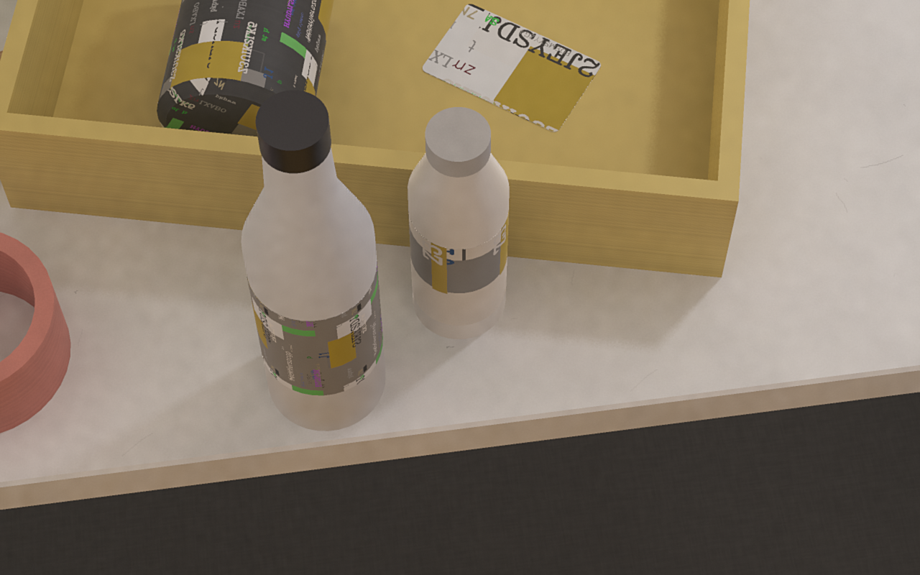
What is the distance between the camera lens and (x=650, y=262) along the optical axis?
1.035m

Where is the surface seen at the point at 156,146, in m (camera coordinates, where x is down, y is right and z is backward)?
(-0.071, -0.152, -0.993)

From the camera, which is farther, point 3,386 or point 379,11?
point 379,11

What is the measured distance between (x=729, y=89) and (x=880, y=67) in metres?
0.141

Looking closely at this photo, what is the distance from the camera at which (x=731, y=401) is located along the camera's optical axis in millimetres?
1016

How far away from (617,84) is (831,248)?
151 millimetres

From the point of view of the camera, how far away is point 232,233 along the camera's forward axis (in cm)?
105.4

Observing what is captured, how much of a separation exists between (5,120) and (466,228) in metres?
0.249

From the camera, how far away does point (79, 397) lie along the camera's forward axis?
100.6 centimetres

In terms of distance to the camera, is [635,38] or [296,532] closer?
[635,38]

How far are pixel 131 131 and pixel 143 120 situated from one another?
9.2 cm

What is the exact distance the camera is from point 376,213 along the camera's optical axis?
1025mm

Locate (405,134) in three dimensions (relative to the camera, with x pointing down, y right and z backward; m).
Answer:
(-0.083, -0.030, -1.081)

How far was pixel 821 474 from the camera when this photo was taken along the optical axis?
2013 millimetres

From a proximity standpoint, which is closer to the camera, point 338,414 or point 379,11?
point 338,414

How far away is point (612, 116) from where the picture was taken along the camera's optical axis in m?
1.087

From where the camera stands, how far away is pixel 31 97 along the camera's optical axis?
1043 millimetres
